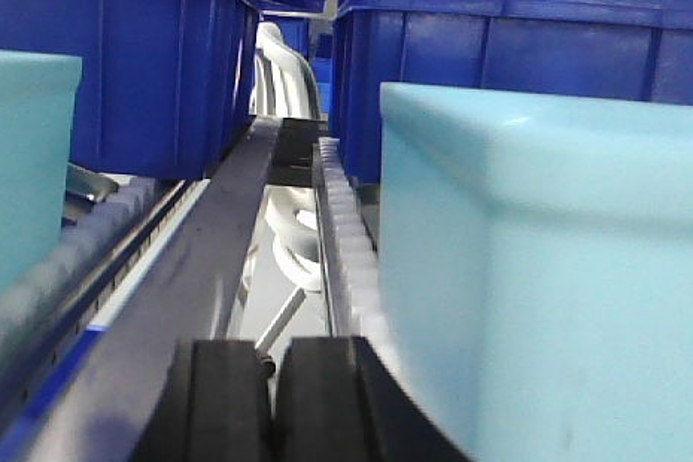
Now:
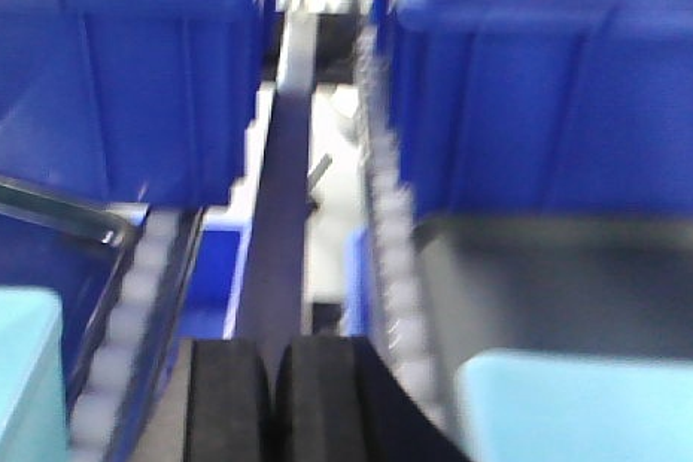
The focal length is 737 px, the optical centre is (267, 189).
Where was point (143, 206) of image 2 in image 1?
[126, 178]
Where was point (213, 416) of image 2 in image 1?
on the gripper
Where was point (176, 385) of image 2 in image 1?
on the gripper
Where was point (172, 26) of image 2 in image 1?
out of view
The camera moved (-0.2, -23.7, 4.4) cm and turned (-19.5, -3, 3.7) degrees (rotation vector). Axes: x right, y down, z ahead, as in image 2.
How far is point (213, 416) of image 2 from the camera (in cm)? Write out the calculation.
In image 1: it moves with the camera, so can't triangulate
Depth: about 9.3 cm
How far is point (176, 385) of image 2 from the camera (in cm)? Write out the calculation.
In image 1: it moves with the camera, so can't triangulate
Depth: about 10.2 cm
